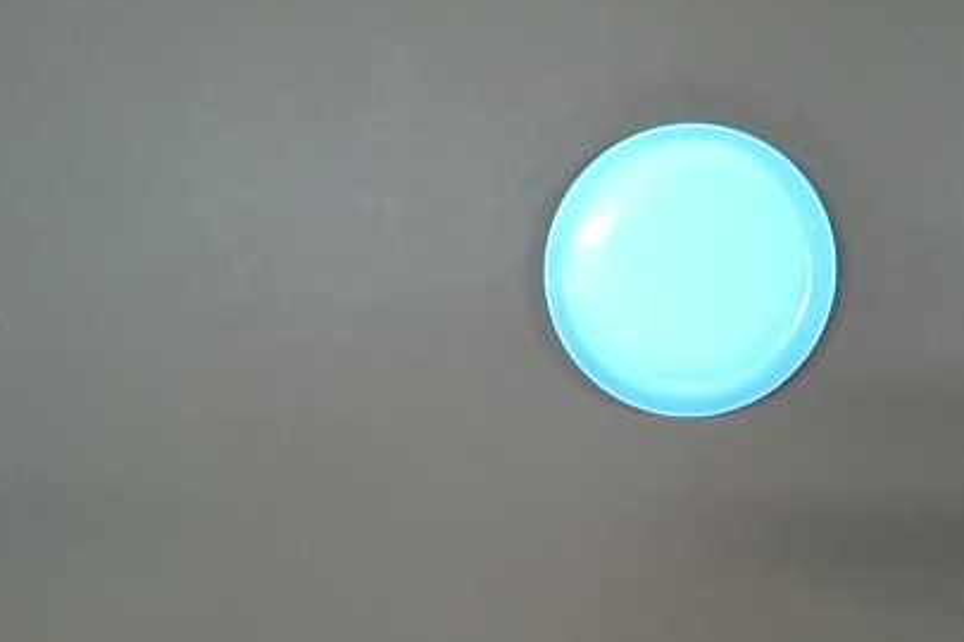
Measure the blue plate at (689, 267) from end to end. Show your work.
True size ≈ 18.6 cm
Edge pixels: (690, 124), (690, 417)
Size in pixels = 417 − 124 = 293 px
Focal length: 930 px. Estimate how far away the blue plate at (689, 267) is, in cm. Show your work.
Depth = focal length × true size / size in pixels = 930 × 18.6 / 293 = 59.0 cm
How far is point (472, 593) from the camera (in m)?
0.650
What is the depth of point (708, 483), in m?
0.626
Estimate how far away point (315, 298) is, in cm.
62.8
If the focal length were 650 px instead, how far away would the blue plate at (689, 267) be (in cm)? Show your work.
Depth = focal length × true size / size in pixels = 650 × 18.6 / 293 = 41.3 cm
